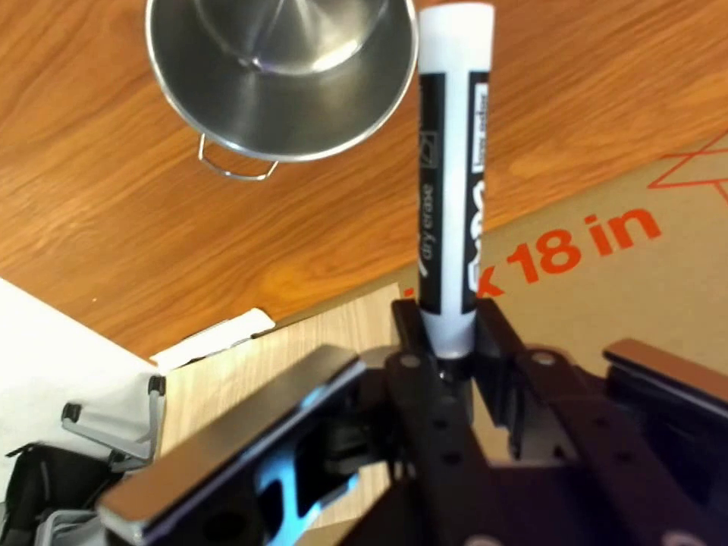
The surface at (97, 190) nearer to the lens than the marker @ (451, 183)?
no
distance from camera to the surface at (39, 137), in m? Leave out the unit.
0.300
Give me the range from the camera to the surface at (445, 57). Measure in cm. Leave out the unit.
13.0
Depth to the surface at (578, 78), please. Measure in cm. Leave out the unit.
28.4
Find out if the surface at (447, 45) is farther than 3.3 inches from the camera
yes
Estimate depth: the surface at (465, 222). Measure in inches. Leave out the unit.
5.7
